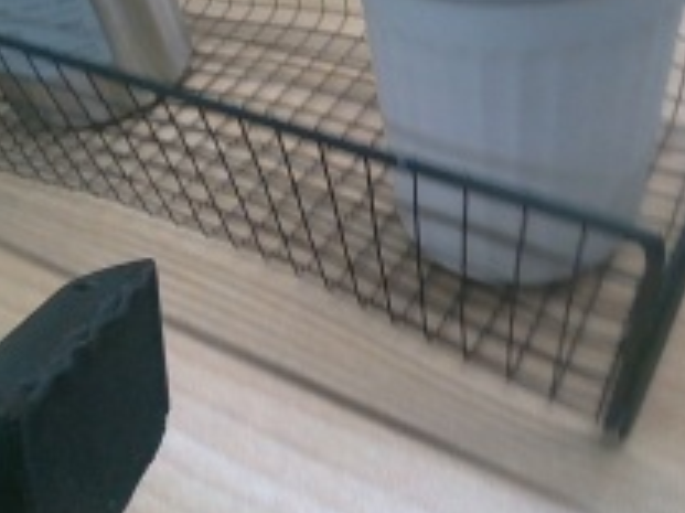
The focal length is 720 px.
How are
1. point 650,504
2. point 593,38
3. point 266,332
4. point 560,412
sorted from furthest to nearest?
point 266,332, point 560,412, point 650,504, point 593,38

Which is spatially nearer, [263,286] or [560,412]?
[560,412]

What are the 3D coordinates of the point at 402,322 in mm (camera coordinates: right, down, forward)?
(19, 21, 228)

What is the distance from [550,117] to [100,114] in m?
0.21

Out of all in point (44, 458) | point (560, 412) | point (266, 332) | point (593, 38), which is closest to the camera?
point (44, 458)

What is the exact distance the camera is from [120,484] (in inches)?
3.27

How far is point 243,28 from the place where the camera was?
36.1 centimetres

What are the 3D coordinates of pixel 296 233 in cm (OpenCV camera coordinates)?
(-1.6, -0.8, 25.9)

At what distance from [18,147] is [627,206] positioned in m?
0.25

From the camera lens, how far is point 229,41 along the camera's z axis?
0.35 m

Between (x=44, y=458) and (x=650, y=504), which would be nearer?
(x=44, y=458)

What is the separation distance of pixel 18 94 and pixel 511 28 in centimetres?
24.0

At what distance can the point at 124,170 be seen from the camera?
298mm

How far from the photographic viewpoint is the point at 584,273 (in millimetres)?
228

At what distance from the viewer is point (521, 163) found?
0.596ft

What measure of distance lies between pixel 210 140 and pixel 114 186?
43mm

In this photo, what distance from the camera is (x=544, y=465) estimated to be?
0.623 feet

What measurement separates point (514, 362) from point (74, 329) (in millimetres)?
158

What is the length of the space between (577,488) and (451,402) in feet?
0.14

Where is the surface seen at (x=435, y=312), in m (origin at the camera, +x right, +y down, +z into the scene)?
(0.030, 0.018, 0.228)

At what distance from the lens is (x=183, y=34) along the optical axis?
33.5 centimetres

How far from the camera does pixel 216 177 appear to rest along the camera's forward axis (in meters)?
0.29

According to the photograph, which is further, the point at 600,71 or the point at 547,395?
the point at 547,395
